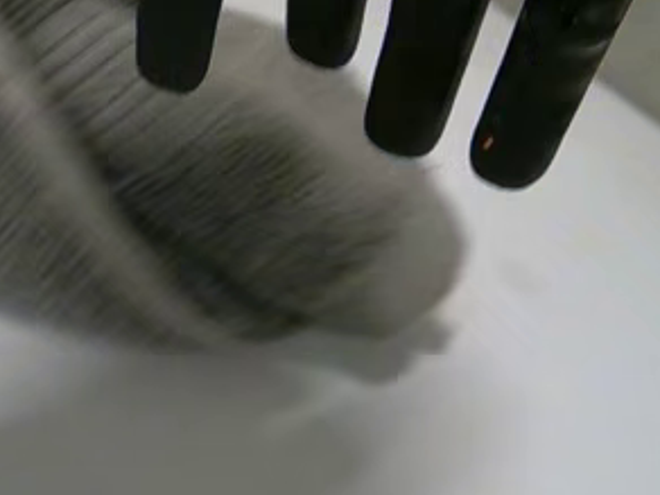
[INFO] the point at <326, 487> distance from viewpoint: 0.323 m.
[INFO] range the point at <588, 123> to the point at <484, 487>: 0.305 m.
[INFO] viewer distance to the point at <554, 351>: 0.415 m.
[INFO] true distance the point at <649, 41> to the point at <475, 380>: 0.342 m.
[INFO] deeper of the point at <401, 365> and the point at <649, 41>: The point at <649, 41>.
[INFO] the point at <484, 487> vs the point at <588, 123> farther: The point at <588, 123>.
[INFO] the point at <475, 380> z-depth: 0.386 m.
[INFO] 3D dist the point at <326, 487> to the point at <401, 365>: 0.072 m.
